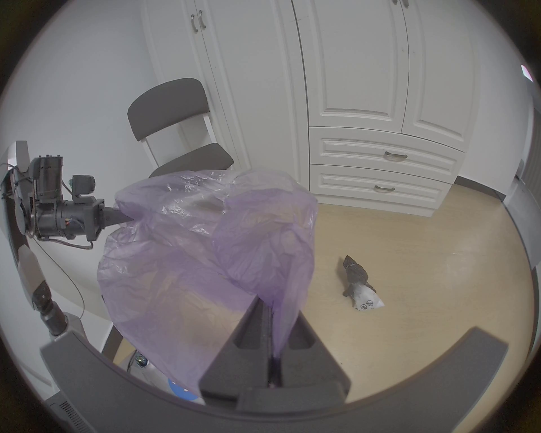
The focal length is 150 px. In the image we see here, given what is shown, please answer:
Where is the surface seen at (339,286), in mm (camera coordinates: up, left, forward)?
(-276, -274, 514)

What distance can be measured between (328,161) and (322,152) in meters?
0.058

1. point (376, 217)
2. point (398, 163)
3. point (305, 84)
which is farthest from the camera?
point (376, 217)

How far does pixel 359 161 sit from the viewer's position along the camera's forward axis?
22.93 inches

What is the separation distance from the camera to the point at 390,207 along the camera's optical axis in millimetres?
690

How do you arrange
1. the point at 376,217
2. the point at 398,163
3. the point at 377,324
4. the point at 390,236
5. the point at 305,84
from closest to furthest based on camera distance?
the point at 377,324 → the point at 305,84 → the point at 398,163 → the point at 390,236 → the point at 376,217

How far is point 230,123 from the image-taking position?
0.645 m

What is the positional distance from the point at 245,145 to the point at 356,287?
815 mm

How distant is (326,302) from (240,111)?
2.936ft

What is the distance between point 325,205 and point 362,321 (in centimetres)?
63.0

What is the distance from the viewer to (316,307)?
47.8cm

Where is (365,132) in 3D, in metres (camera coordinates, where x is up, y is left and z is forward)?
(0.345, -0.389, 0.484)

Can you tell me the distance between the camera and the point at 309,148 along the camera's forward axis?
0.633m

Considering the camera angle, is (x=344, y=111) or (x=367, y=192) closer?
(x=344, y=111)

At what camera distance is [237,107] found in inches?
22.76

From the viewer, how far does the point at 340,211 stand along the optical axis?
2.600ft

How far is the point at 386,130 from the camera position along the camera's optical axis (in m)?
0.445

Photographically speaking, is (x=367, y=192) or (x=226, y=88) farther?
(x=367, y=192)

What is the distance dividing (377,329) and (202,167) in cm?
84.7

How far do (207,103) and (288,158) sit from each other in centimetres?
48.3

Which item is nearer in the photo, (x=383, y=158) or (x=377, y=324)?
(x=377, y=324)

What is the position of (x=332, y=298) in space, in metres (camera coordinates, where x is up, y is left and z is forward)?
(-0.312, -0.238, 0.488)

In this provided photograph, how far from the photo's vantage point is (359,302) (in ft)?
1.380
